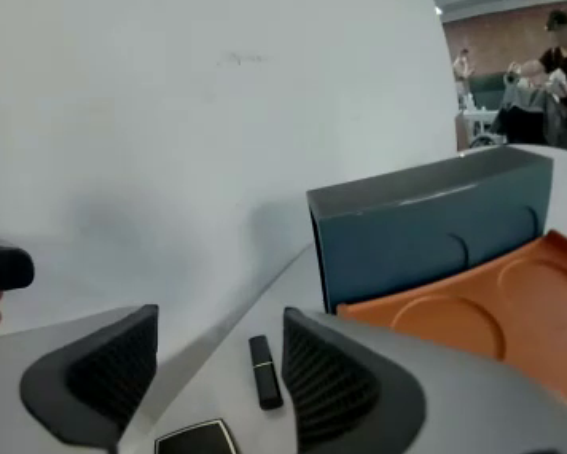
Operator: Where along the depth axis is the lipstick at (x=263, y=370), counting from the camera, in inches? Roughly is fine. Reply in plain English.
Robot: 9 in, roughly.
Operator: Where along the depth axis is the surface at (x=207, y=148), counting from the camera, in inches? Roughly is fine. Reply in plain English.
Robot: 10 in, roughly.
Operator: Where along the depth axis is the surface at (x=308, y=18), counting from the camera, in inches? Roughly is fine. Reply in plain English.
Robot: 14 in, roughly.
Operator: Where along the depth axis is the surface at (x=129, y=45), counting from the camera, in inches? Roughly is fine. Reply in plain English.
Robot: 7 in, roughly.
